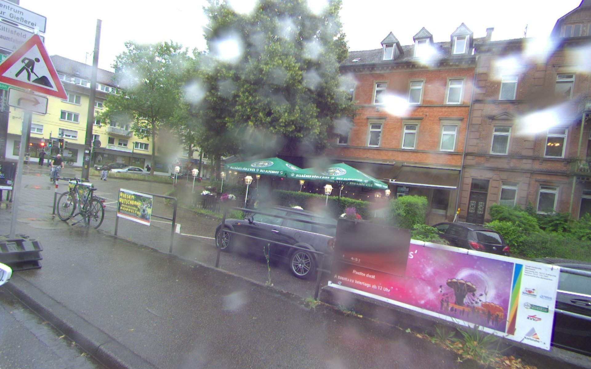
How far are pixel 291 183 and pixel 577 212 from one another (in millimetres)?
20894

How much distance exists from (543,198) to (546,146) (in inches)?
133

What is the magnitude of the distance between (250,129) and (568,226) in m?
19.8

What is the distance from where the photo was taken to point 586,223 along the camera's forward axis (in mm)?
17617

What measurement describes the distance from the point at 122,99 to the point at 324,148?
82.5 ft

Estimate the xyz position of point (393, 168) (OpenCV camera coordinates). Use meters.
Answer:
(7.49, -1.82, 23.62)

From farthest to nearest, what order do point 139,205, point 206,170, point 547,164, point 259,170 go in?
point 206,170, point 547,164, point 259,170, point 139,205

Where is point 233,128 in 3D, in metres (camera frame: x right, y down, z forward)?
(-3.87, -3.78, 18.45)

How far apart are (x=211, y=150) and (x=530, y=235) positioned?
19371 mm

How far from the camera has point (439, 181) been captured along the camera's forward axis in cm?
2093

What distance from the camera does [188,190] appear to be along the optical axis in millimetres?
17741

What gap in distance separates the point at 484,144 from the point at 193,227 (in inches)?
805

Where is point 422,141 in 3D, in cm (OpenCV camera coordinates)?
(974, -386, 2362)

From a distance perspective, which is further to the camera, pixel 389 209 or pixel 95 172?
pixel 95 172

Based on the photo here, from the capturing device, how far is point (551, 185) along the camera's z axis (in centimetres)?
1976

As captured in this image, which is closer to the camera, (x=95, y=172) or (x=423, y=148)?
(x=423, y=148)

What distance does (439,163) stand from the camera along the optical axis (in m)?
23.0

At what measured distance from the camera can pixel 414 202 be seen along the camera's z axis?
17.0 meters

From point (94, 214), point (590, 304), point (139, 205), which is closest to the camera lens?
point (590, 304)

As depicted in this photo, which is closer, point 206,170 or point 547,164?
point 547,164

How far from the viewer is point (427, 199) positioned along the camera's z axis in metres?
19.5

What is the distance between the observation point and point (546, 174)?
65.2 feet

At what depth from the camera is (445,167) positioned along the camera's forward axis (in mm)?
22740
